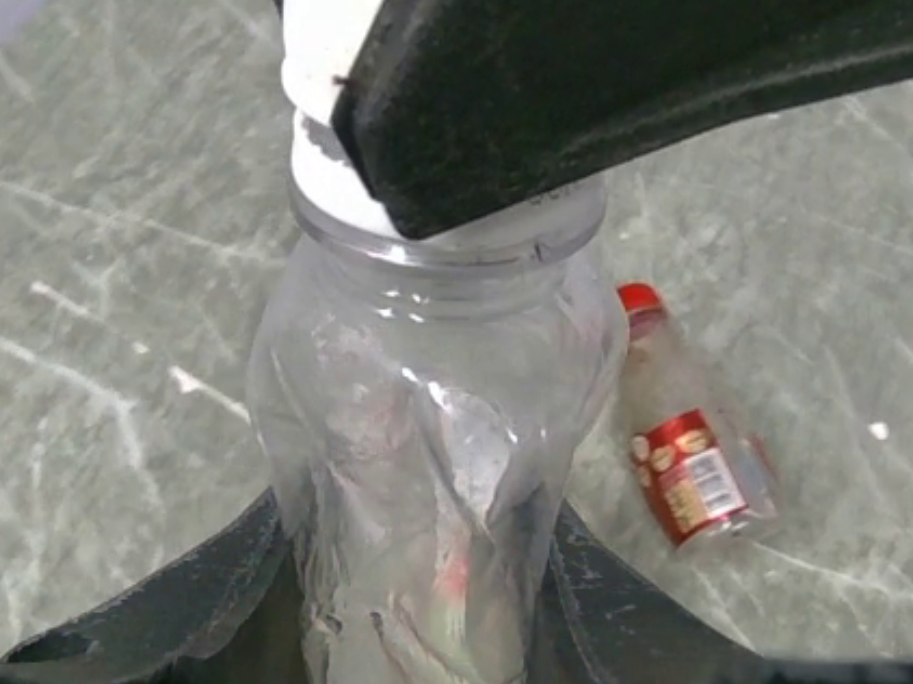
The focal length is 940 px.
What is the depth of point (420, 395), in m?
0.099
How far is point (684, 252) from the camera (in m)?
0.557
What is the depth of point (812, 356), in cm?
52.5
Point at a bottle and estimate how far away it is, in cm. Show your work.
Pixel: (702, 468)
Endpoints: (624, 437), (721, 393)
Span in the image = sqrt((721 - 624)^2 + (437 - 393)^2) = 107 px
Real span: about 5.4 cm
Distance from the camera = focal length * real span / span in the image = 940 * 5.4 / 107 = 47.4 cm
